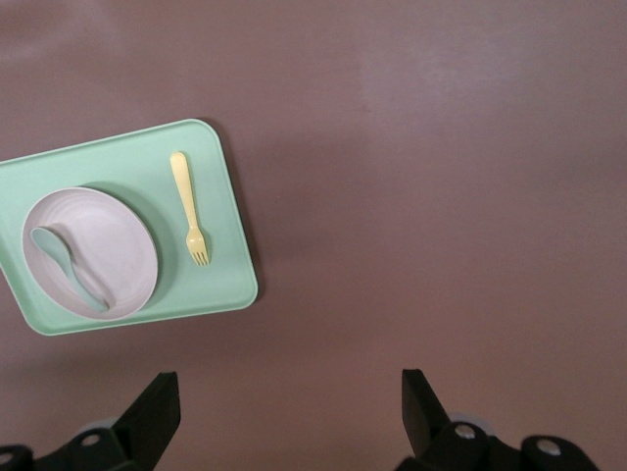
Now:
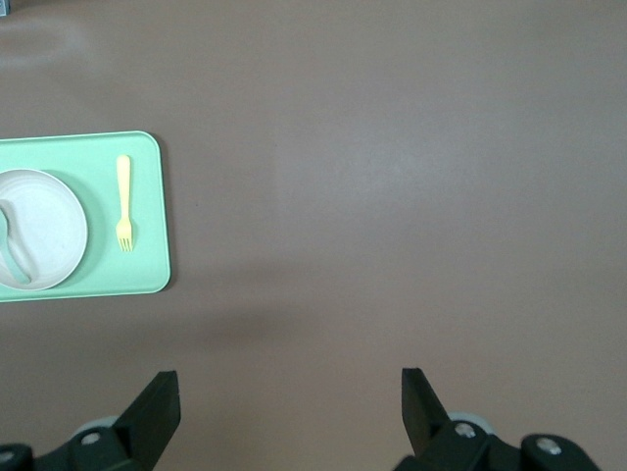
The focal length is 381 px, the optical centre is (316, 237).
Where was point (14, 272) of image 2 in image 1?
[89, 301]
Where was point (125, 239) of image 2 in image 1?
[199, 253]
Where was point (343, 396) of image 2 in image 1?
[472, 397]
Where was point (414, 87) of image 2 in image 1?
out of view
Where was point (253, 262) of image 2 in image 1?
[354, 262]
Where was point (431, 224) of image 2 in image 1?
[588, 189]
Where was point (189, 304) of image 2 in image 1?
[284, 315]
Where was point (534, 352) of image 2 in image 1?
out of view
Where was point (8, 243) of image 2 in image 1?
[74, 270]
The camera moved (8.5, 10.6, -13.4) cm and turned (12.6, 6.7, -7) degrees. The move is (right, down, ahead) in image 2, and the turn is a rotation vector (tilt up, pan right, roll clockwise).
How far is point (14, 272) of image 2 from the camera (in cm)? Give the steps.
Same point in image 1: (89, 301)
Lens distortion: small
Without the rotation = (89, 301) rotated by (-12.6, -6.7, 7) degrees = (-5, 365)
Parallax in y = 365 - 272 = 93 px
Pixels from centre = 365 - 237 = 128 px
Depth = (focal length * move down - pixels from centre * move ahead) / parallax = (381 * 10.6 - 128 * (-13.4)) / 93 = (4038.6 - (-1715.2)) / 93 = 5753.8 / 93 = 61.9 cm
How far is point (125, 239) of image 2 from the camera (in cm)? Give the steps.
Same point in image 1: (199, 253)
Lens distortion: small
Without the rotation = (199, 253) rotated by (-12.6, -6.7, 7) degrees = (137, 323)
Parallax in y = 323 - 239 = 84 px
Pixels from centre = 323 - 237 = 86 px
Depth = (focal length * move down - pixels from centre * move ahead) / parallax = (381 * 10.6 - 86 * (-13.4)) / 84 = (4038.6 - (-1152.4)) / 84 = 5191 / 84 = 61.8 cm
